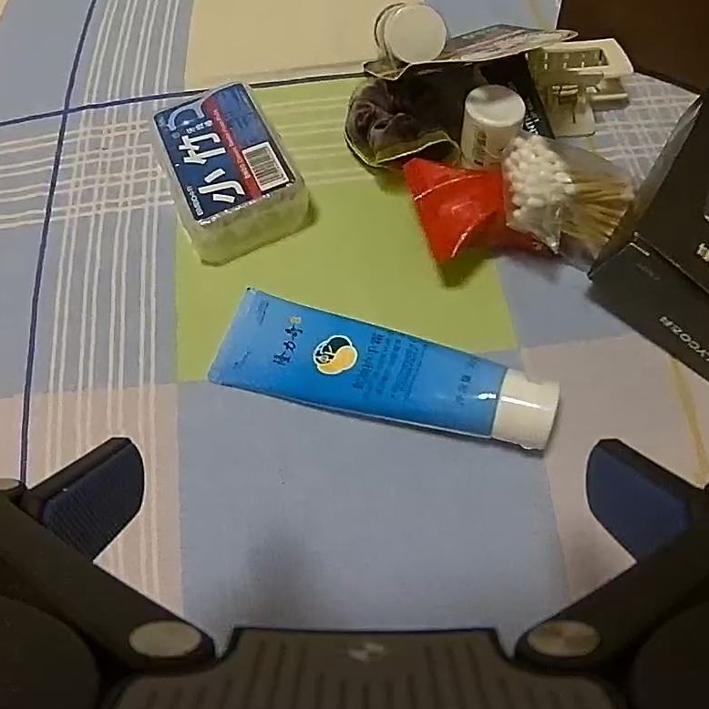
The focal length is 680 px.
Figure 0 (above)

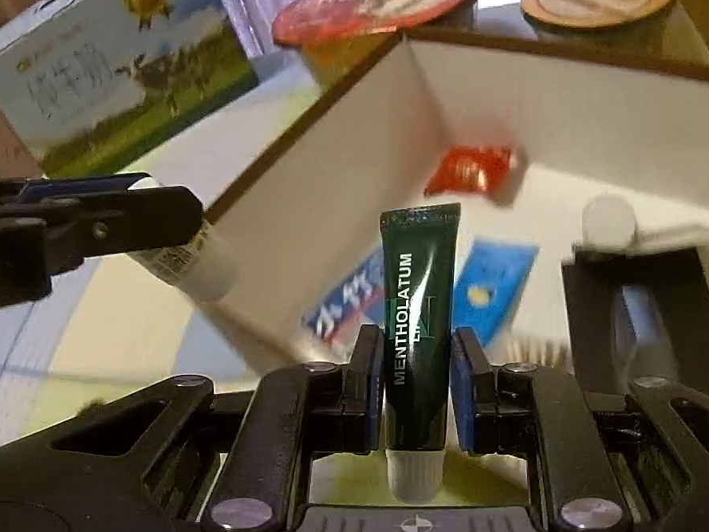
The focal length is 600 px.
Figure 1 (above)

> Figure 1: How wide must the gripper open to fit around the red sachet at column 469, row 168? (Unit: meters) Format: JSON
{"value_m": 0.04}
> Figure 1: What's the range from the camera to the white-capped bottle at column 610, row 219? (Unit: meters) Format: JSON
{"value_m": 0.34}
